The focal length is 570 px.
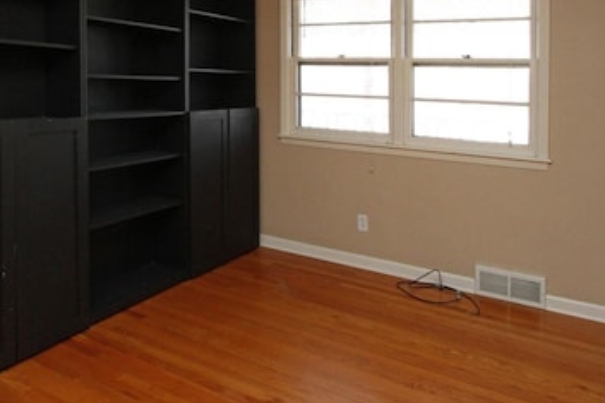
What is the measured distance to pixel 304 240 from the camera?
4.53 metres

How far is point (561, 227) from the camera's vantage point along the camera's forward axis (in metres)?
3.64

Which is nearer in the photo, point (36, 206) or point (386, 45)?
point (36, 206)

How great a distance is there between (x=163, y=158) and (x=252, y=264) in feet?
3.64

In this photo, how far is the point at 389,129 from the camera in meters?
4.09

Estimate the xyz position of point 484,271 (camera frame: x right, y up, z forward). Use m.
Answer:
(1.16, -0.44, 3.88)

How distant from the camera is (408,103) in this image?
3.99 m

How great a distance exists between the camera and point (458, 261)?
3964mm

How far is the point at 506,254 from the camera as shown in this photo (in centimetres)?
382

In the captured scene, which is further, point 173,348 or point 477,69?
point 477,69

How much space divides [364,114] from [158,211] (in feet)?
5.41

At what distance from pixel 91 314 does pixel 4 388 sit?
696 millimetres

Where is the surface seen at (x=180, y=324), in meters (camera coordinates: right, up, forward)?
(-0.69, -0.69, 3.22)

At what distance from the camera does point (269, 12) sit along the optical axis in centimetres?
437

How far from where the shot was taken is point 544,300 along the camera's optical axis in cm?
372

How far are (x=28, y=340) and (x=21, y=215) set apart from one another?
2.03 ft

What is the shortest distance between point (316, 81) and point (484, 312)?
2.01 meters

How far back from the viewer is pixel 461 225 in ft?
12.9

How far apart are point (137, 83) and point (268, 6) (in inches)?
50.4

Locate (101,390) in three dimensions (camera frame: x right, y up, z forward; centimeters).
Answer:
(-89, -83, 252)
